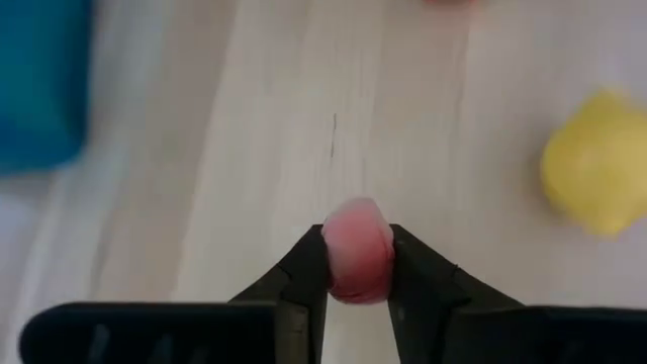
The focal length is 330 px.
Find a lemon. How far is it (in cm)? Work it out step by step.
Position in the image: (593, 161)
Endpoints: (593, 96), (593, 232)
Size in pixels = 232 − 96 = 136 px
Physical size ≈ 5.8 cm
Distance from the camera = focal length × physical size / size in pixels = 330 × 5.8 / 136 = 14.1 cm
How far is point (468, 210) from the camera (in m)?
0.162
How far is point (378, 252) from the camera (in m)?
0.092
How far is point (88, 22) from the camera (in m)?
0.208
